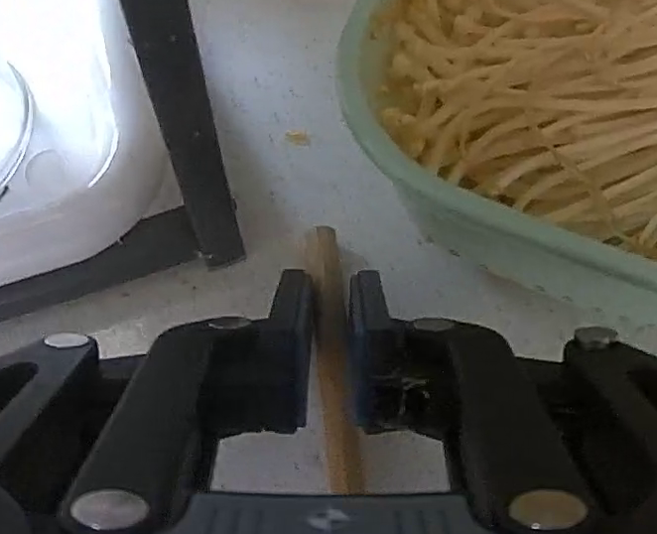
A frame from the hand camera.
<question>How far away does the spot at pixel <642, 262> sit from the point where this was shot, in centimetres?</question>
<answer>11.8 centimetres</answer>
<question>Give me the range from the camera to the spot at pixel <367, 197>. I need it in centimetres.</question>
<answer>19.7 centimetres</answer>
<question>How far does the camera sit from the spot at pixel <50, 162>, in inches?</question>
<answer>7.5 inches</answer>
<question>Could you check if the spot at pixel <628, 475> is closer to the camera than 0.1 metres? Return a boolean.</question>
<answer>True</answer>
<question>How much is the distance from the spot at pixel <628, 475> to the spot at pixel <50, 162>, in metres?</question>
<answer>0.166 metres</answer>
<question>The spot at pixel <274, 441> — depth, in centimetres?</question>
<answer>16.8 centimetres</answer>
